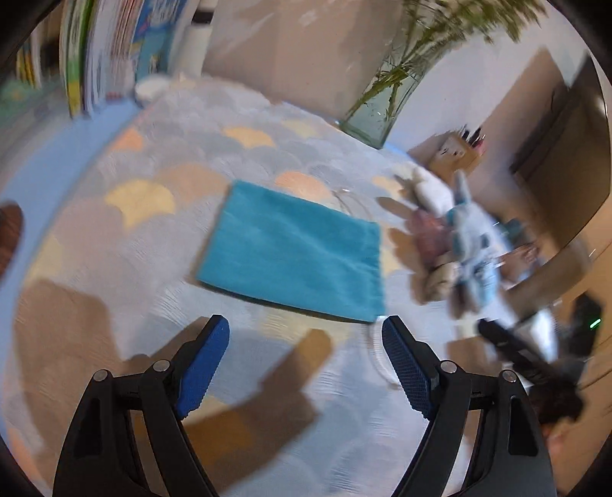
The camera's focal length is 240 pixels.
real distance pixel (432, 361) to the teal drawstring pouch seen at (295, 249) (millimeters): 108
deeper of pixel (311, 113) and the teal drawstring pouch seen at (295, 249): pixel (311, 113)
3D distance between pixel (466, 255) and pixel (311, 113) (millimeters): 334
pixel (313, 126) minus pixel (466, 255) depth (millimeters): 133
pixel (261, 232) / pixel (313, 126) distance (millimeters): 244
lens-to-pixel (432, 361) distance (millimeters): 72
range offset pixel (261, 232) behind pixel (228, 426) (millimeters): 65
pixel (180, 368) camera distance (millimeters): 68
